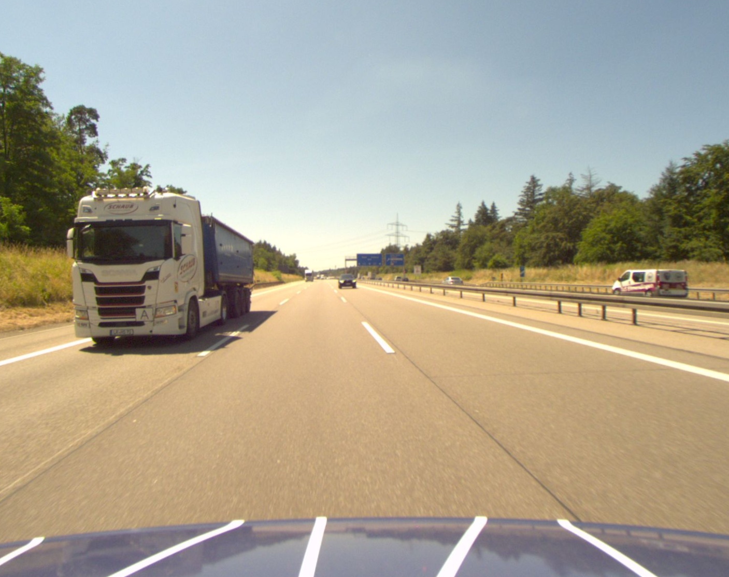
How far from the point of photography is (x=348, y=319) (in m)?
17.5

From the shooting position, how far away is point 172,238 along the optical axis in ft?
34.4

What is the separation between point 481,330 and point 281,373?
7292 mm

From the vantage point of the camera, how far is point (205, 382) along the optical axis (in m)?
7.36

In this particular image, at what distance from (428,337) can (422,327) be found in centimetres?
245

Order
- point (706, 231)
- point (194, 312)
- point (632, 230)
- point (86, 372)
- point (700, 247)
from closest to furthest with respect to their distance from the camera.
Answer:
1. point (86, 372)
2. point (194, 312)
3. point (700, 247)
4. point (706, 231)
5. point (632, 230)

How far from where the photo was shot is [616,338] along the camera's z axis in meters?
11.8

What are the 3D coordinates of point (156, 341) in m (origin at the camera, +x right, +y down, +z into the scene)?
(-5.74, 1.43, 12.32)

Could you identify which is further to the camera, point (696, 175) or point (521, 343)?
point (696, 175)

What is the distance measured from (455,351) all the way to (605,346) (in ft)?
10.3

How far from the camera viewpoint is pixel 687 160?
69085 millimetres

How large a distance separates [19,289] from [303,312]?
11.7m

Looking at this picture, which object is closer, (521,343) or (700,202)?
(521,343)

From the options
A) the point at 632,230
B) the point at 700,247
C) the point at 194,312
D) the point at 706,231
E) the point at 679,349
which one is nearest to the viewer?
the point at 679,349

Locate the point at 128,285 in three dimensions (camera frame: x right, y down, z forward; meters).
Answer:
(-5.41, -0.08, 10.23)

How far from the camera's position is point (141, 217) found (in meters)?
10.4

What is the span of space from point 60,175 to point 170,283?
3431 cm

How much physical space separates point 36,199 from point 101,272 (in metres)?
26.4

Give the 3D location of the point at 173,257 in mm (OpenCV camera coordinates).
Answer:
(-4472, -724, 10457)

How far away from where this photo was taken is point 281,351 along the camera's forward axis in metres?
10.4

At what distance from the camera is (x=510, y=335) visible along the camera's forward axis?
1267cm

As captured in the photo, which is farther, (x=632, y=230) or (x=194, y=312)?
(x=632, y=230)

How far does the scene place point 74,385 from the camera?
7318 mm
